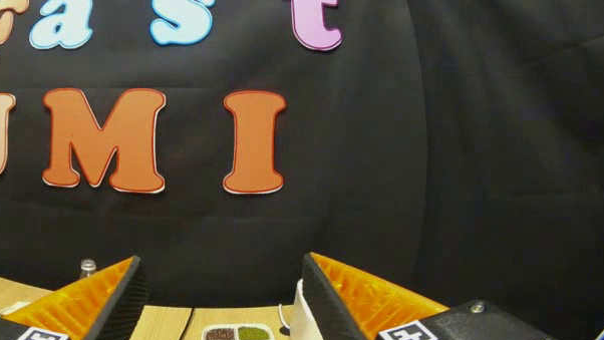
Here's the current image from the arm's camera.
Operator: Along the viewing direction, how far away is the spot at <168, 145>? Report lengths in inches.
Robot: 31.5 inches
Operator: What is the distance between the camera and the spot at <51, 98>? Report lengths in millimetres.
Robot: 679 millimetres
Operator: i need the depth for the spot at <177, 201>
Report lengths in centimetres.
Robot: 81.8 centimetres
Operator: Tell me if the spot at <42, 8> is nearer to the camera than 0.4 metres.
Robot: no
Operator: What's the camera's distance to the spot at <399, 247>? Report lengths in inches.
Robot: 39.4 inches
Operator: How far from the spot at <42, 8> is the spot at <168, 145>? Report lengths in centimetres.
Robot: 67.8 centimetres
